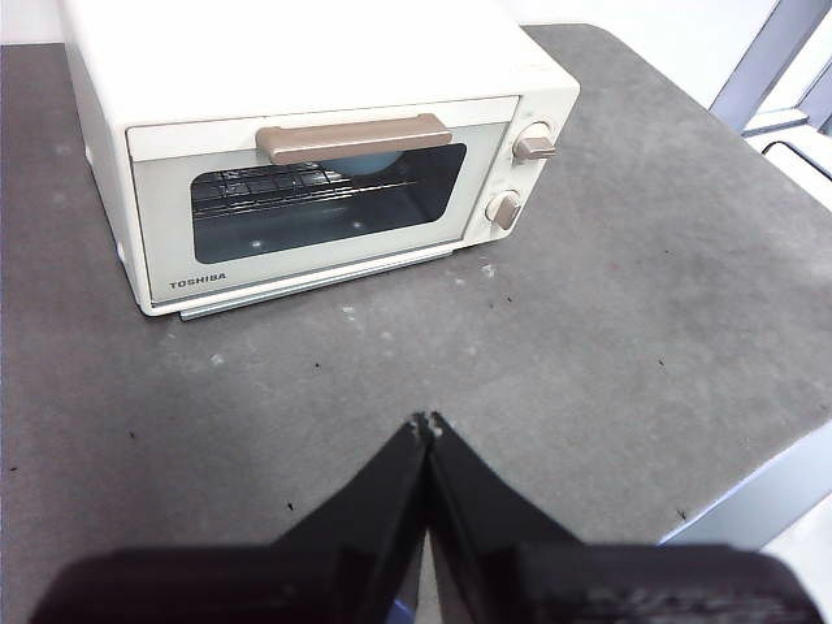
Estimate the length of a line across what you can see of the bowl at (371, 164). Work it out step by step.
Physical size: about 5.5 cm
Edges: (328, 169), (394, 161)
Size in the image = sqrt((394 - 328)^2 + (169 - 161)^2) = 66 px
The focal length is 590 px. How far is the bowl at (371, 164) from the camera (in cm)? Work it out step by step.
Distance from the camera = focal length * physical size / size in the image = 590 * 5.5 / 66 = 49.2 cm
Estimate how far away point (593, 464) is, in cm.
50.6
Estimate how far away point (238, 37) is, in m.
0.410
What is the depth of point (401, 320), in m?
0.554
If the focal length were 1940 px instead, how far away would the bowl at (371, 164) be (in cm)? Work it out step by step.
Distance from the camera = focal length * physical size / size in the image = 1940 * 5.5 / 66 = 161.7 cm
